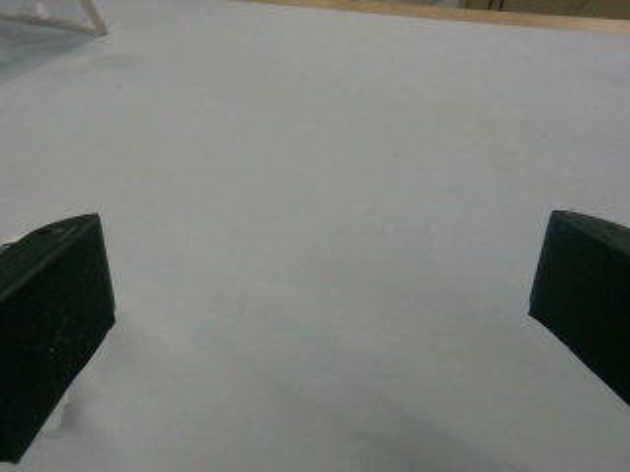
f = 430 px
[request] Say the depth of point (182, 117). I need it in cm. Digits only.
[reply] 28.0
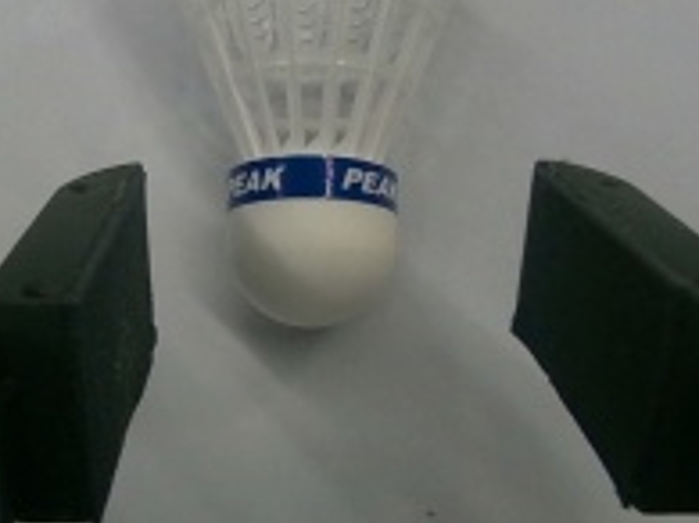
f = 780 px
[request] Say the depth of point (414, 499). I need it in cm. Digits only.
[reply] 11.9
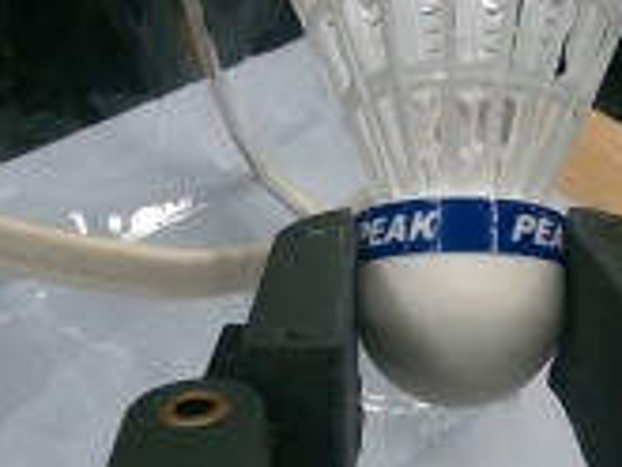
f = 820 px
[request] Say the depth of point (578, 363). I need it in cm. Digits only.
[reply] 9.5
